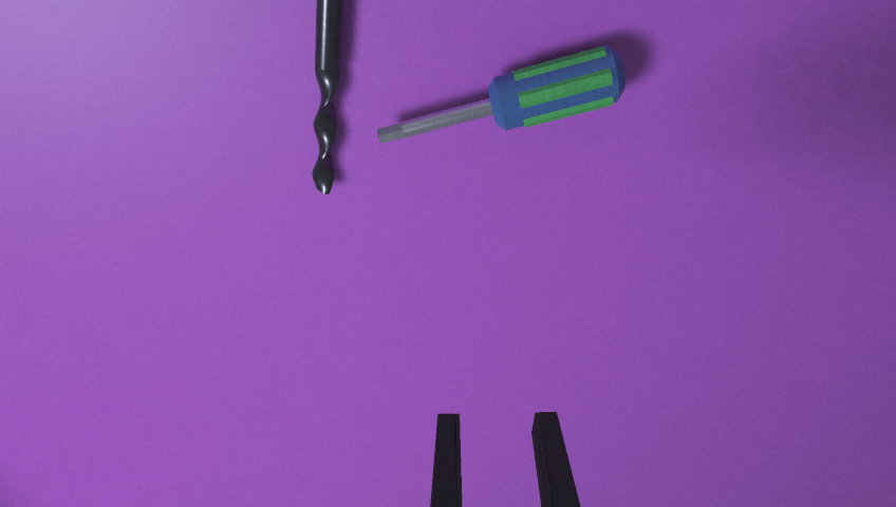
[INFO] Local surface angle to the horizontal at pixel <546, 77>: 53°
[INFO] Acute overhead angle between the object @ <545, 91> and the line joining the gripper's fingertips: 15°
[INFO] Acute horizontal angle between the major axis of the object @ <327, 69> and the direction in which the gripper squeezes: 78°
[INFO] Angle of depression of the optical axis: 49°
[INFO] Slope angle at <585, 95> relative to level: 8°
